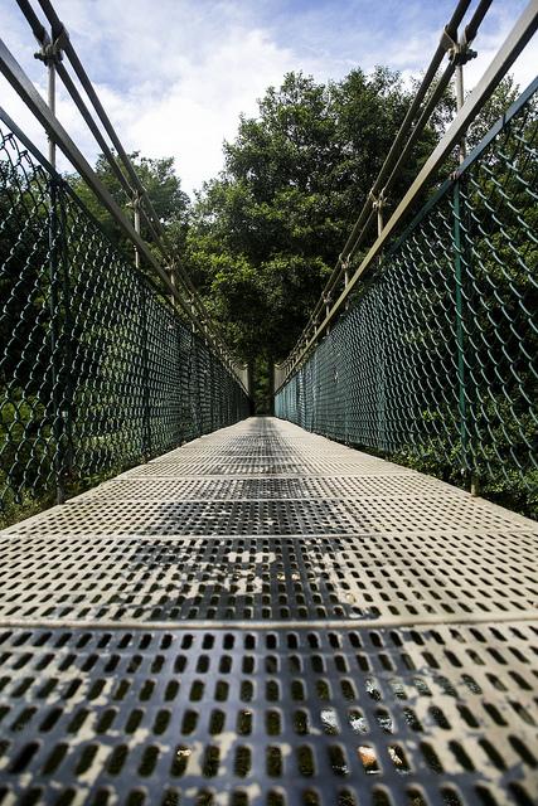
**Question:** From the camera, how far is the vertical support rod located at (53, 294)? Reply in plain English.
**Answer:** The distance from the camera to the vertical support rod located at (53, 294) comes out to 1.84 m.

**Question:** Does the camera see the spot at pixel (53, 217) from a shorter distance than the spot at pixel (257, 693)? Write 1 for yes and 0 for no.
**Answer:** 0

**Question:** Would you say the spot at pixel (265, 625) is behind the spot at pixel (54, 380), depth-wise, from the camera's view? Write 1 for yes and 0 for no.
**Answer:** 0

